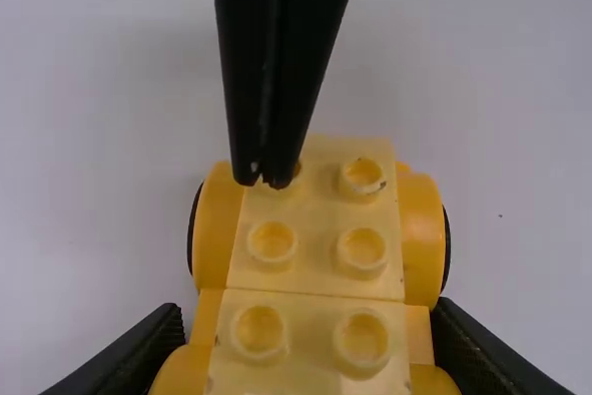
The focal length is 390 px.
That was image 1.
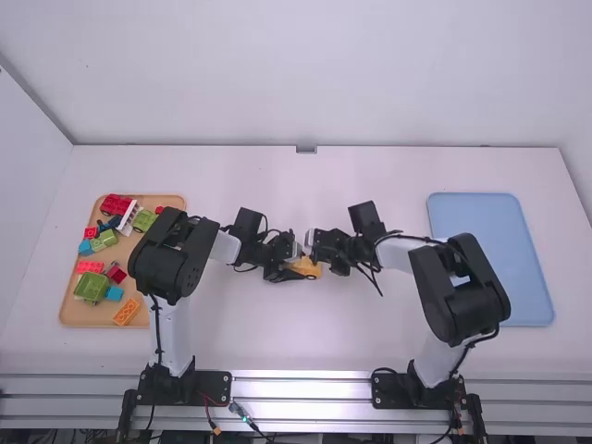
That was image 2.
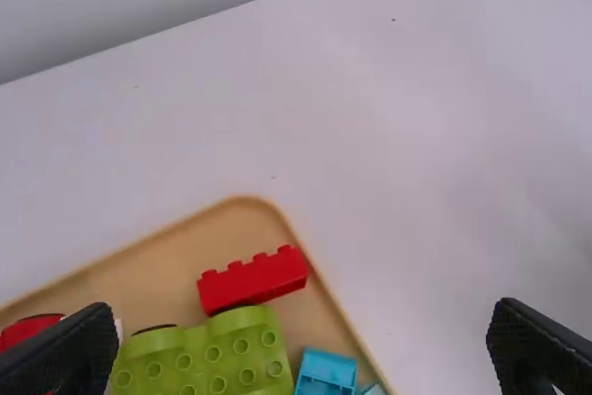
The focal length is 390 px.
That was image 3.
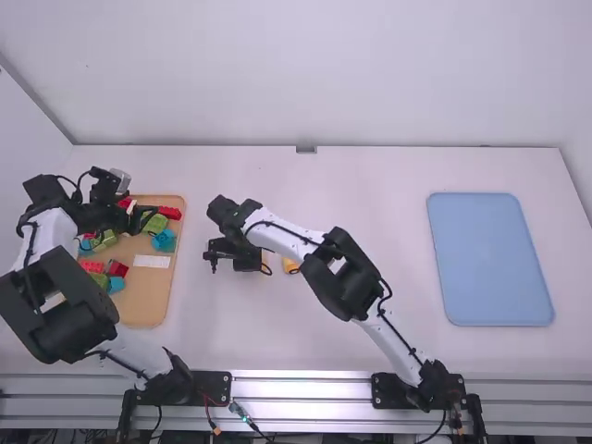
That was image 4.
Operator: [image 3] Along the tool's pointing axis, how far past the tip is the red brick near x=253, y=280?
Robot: 4.4 inches along the approach axis.
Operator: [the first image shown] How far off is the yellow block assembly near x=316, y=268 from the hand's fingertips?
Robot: I estimate 1.2 inches.
